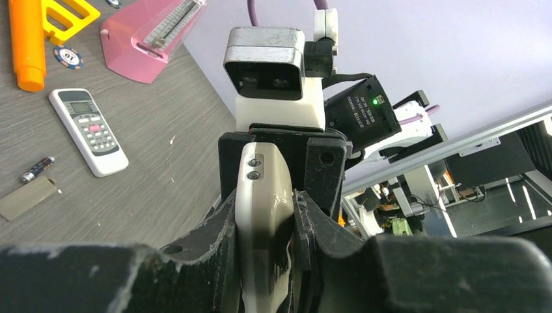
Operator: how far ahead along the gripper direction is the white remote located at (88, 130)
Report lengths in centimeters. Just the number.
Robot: 20.2
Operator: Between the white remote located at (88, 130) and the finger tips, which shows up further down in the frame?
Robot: the finger tips
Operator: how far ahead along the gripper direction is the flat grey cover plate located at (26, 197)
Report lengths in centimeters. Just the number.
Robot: 8.4
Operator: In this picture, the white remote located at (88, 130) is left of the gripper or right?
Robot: left
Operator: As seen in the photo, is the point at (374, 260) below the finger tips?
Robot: yes
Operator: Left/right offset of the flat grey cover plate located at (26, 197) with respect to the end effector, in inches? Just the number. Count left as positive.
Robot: 10.8
